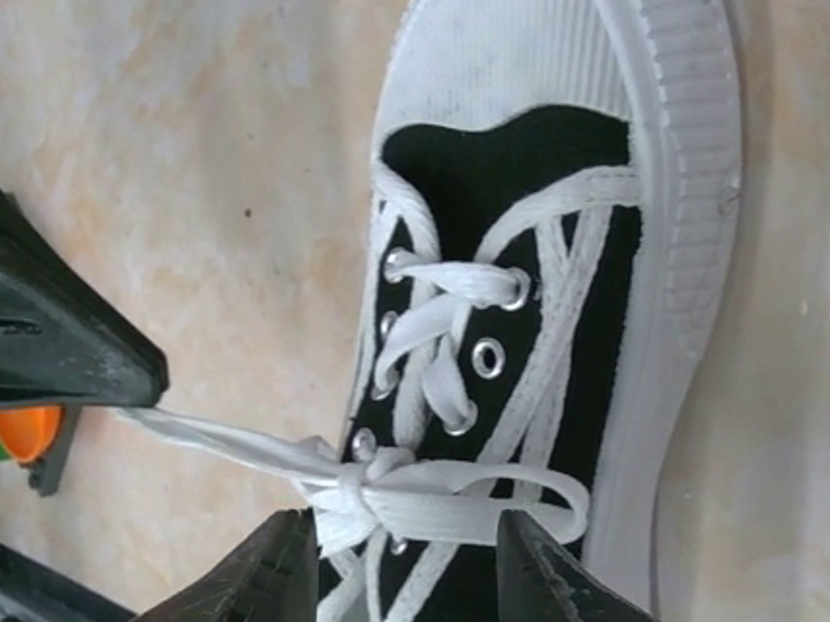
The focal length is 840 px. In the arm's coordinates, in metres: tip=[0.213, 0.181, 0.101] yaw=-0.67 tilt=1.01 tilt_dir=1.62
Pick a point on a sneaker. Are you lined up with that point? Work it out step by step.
Sneaker: pixel (558, 105)
Where the gripper would land if lowered straight down: (514, 491)
Gap right in the picture: about 0.000 m
Gap up in the picture: about 0.076 m
Picture right, in the arm's axes = (cos(yaw), sin(yaw)) = (cos(-0.67), sin(-0.67)) = (0.784, -0.621)
Picture up, in the arm's axes = (-sin(yaw), cos(yaw)) = (0.621, 0.784)
Move = gap right * picture right + gap up * picture up = 0.000 * (0.784, -0.621) + 0.076 * (0.621, 0.784) = (0.047, 0.060) m
Target = tip + move = (0.213, 0.181) + (0.047, 0.060) = (0.260, 0.241) m
Length of the move = sqrt(0.047^2 + 0.060^2) = 0.076 m
Lined up (within 0.02 m)? 0.076 >= 0.02, so no
